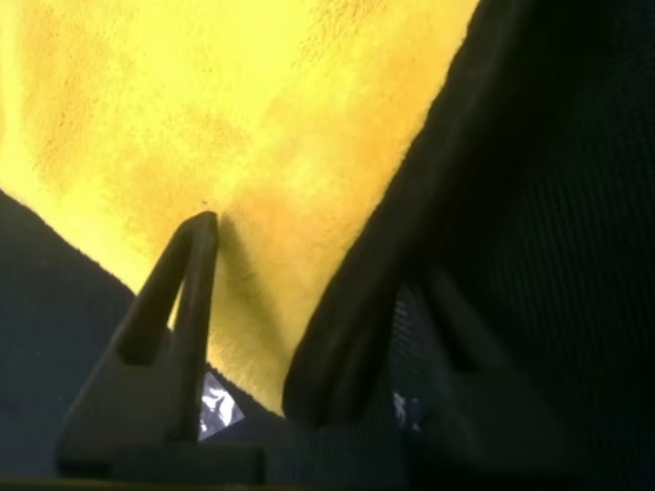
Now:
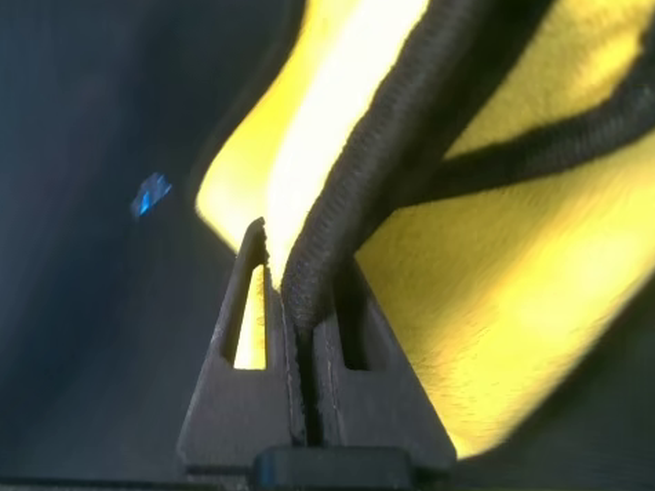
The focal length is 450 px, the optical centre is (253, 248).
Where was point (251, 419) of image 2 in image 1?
on the gripper
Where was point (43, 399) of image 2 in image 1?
out of view
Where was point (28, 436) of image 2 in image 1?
out of view
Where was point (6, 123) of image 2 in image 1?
out of view
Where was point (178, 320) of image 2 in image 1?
out of view
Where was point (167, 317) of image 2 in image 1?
out of view
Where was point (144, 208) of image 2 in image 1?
out of view
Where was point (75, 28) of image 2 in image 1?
out of view
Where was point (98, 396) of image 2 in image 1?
out of view
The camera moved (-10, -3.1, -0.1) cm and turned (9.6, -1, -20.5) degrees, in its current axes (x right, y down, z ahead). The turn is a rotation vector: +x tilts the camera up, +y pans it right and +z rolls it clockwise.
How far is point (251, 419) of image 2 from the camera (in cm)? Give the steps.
Same point in image 1: it moves with the camera, so can't triangulate
Estimated depth ≈ 8.1 cm
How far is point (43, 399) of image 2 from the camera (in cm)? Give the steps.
Same point in image 1: out of view, so can't triangulate
Estimated depth ≈ 26.7 cm
